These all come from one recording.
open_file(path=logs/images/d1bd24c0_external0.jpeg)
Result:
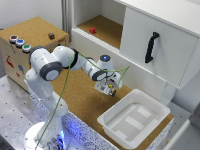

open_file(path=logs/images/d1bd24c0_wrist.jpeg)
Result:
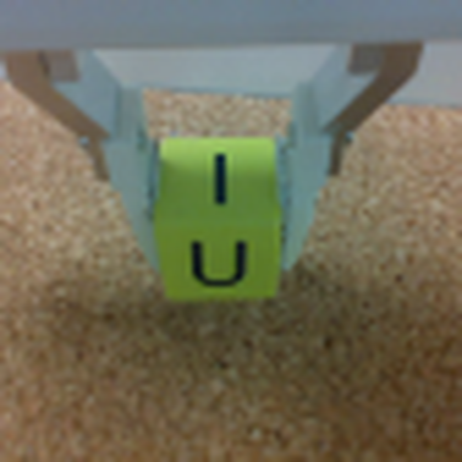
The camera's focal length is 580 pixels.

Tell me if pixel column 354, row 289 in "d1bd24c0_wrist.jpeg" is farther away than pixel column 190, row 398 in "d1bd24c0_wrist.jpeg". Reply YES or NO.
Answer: YES
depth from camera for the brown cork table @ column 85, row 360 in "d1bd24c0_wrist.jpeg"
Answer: Approximately 17.5 centimetres
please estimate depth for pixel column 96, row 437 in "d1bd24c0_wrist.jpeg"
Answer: Approximately 15.7 centimetres
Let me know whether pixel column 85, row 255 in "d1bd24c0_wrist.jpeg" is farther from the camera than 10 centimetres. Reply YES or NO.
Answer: YES
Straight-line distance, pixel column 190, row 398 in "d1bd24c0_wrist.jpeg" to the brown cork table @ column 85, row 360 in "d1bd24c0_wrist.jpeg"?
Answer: Approximately 3.4 centimetres
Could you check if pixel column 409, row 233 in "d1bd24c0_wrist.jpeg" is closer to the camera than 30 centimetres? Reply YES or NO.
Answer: YES
